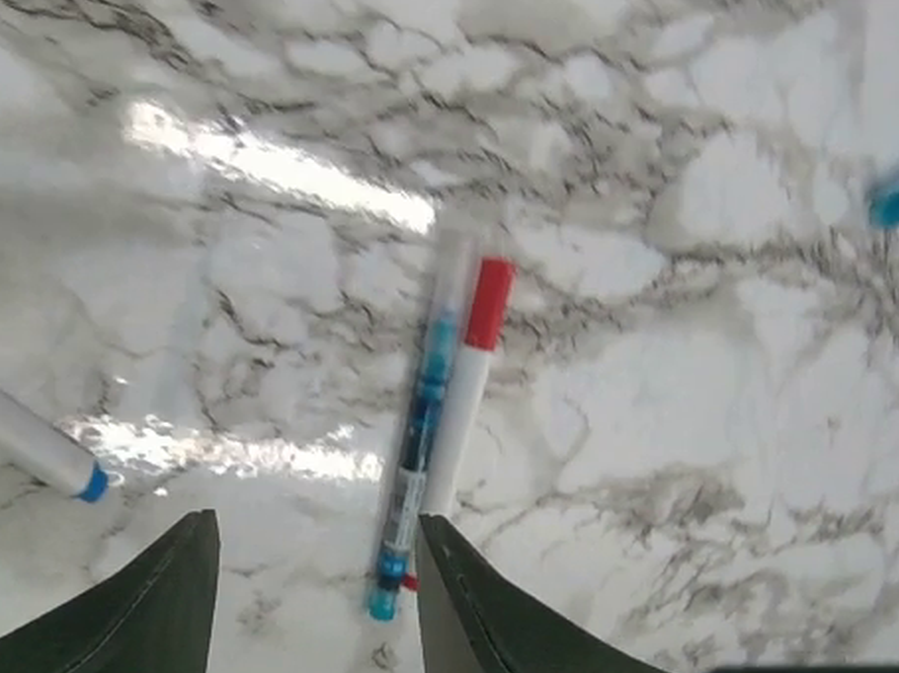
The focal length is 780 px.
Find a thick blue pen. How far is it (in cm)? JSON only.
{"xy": [449, 300], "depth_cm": 25.3}
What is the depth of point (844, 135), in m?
0.324
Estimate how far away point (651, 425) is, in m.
0.329
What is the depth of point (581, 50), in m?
0.253
